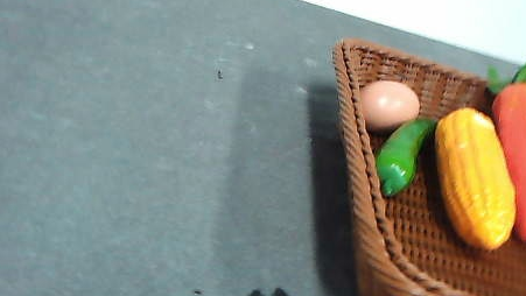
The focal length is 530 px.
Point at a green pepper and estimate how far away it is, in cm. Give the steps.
Position in the image: (399, 156)
Opposite edges: (383, 147), (416, 160)
Size in pixels = √((416 − 383)² + (160 − 147)²) = 35 px
Real size ≈ 2.5 cm
Depth = focal length × real size ÷ size in pixels = 530 × 2.5 ÷ 35 = 37.9 cm
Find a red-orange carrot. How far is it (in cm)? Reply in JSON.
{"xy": [521, 159], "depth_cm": 40.2}
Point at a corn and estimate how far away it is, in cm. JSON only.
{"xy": [475, 176], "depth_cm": 34.7}
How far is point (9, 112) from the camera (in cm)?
34.2
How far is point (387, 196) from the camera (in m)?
0.375
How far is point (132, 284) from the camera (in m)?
0.265
